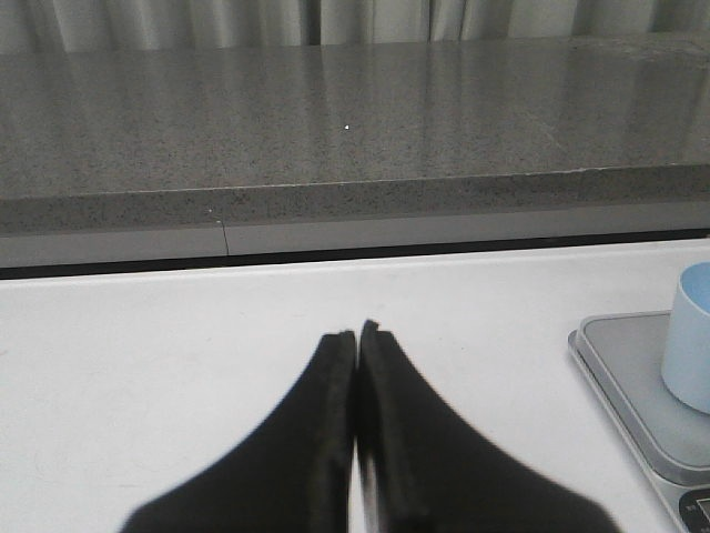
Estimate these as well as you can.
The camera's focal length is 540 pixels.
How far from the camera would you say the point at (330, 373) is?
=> 0.100 metres
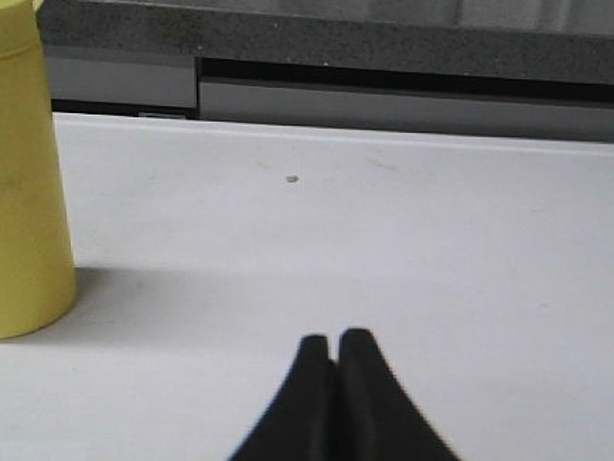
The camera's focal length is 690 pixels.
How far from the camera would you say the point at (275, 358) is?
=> 0.355 metres
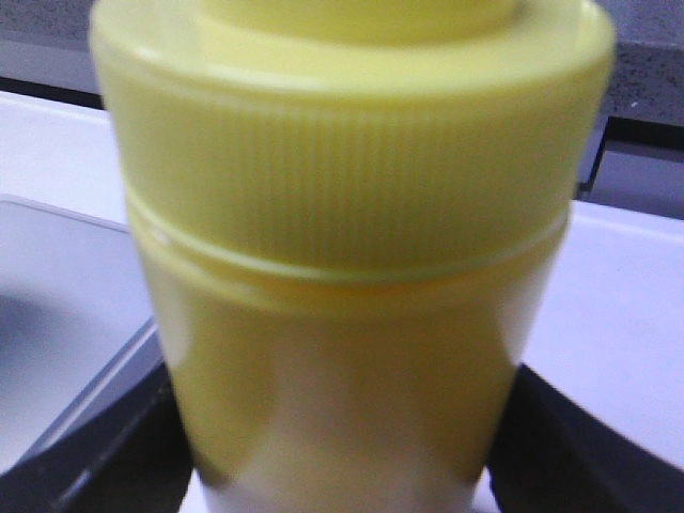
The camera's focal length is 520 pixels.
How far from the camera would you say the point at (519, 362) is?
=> 0.093 metres
